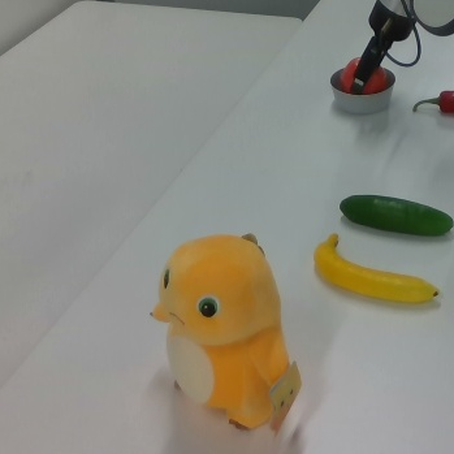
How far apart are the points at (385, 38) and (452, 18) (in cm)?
20.5
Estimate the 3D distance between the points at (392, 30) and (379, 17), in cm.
3.0
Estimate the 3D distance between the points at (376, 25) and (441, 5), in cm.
20.8
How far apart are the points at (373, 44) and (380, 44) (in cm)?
1.1
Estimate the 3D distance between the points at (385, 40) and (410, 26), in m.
0.046
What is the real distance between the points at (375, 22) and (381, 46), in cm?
4.0
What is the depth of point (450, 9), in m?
1.095
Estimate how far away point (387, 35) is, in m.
1.293
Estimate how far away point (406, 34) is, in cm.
129.9
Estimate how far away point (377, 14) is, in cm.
128.3
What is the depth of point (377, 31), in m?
1.296
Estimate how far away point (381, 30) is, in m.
1.291
